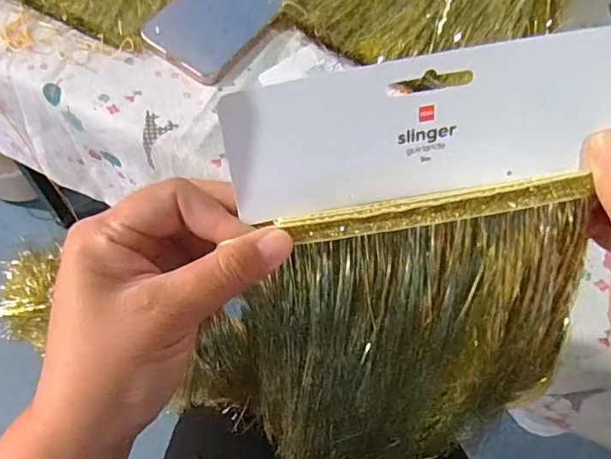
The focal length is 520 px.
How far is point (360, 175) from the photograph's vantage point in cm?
22.4

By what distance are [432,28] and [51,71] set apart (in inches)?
11.30

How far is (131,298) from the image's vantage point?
19.5 centimetres

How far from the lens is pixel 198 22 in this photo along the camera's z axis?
0.427m

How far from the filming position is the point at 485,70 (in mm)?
213

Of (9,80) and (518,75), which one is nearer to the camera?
(518,75)

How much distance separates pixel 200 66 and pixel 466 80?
249mm

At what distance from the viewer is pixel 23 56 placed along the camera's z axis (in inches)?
15.83

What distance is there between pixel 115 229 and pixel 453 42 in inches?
11.44

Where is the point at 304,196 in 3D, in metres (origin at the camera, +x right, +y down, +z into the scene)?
(-0.001, -0.013, 0.222)

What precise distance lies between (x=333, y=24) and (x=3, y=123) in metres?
0.314

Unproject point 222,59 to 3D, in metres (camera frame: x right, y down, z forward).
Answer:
(-0.066, -0.129, 0.412)

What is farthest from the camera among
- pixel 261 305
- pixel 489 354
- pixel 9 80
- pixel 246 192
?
pixel 9 80

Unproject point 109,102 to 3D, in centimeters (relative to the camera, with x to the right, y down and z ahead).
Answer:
(-15.0, -9.5, 39.3)

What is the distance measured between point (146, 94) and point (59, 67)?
0.241 ft

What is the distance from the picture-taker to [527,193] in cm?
22.6

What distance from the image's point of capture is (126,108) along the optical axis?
1.287ft

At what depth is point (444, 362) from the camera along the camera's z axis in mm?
287

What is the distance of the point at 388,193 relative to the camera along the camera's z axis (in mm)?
230

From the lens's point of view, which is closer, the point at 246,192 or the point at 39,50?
the point at 246,192

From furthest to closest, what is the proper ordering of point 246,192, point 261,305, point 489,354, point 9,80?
point 9,80 → point 261,305 → point 489,354 → point 246,192

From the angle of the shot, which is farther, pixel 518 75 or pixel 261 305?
pixel 261 305

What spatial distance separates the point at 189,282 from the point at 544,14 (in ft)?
1.198
